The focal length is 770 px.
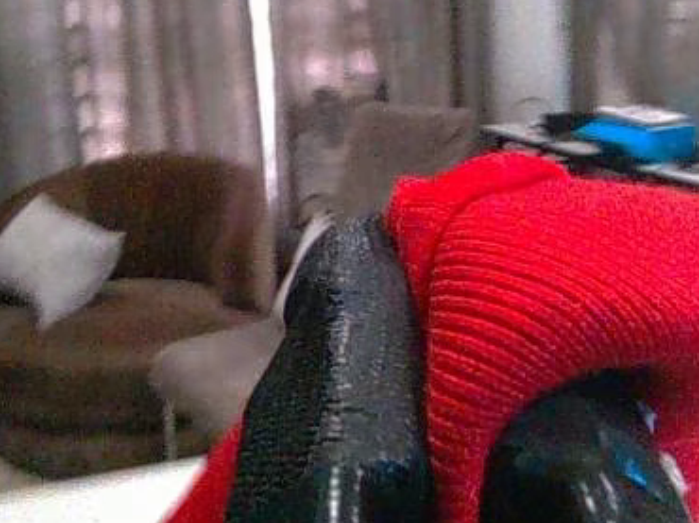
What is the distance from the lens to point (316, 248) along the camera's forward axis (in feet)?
0.28

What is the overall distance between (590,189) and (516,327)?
0.066 ft

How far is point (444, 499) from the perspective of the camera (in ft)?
0.20

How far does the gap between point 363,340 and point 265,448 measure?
12 millimetres

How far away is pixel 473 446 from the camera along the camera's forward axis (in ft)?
0.20

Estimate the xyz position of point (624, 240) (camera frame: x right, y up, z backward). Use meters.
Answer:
(0.024, 0.002, -0.068)

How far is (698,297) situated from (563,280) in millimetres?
12

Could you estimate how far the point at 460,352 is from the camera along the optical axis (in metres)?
0.06

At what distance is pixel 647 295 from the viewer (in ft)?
0.21

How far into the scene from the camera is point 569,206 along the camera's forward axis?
0.07 meters

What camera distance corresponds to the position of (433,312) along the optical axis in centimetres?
6.8

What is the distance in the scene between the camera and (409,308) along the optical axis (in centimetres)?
7.3

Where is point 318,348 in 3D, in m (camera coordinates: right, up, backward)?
(-0.003, -0.007, -0.066)

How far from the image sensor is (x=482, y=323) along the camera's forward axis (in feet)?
0.21

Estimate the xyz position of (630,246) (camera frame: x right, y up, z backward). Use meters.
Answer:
(0.025, 0.001, -0.068)
